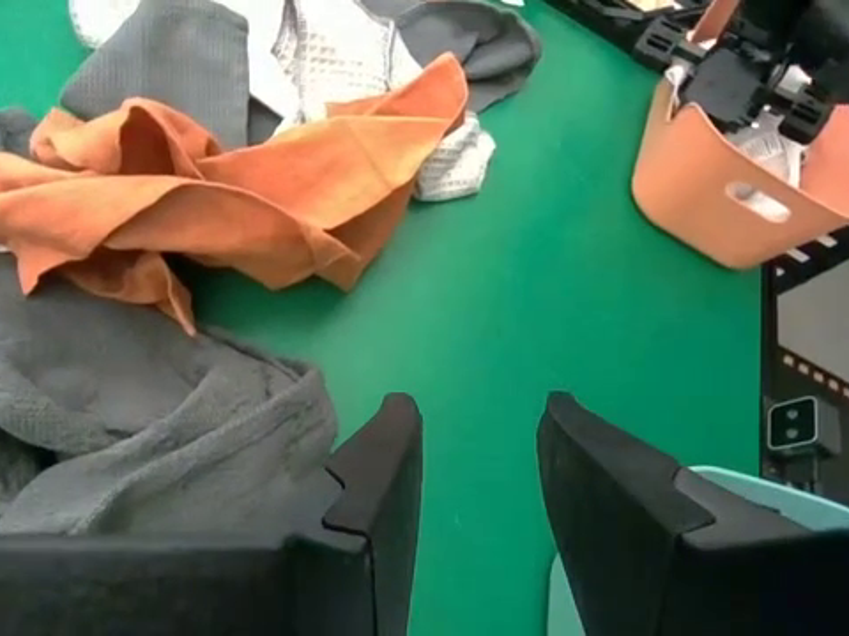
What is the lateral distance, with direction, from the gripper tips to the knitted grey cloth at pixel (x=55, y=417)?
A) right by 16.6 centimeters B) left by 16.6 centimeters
B
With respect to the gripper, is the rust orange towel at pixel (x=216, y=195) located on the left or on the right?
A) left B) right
A
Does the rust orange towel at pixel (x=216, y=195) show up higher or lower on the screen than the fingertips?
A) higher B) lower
A
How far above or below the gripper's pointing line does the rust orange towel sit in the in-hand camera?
up by 2.0 centimeters
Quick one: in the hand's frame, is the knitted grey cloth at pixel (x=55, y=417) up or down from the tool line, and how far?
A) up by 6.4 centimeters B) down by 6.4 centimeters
B
